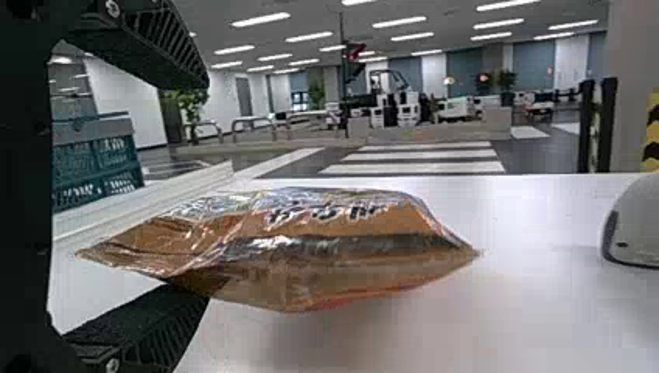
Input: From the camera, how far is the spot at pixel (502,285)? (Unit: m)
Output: It's roughly 0.26 m from the lens.
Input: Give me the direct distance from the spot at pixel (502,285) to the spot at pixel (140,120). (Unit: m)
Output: It comes to 9.54 m.
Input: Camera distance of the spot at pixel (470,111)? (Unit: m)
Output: The depth is 8.88 m.
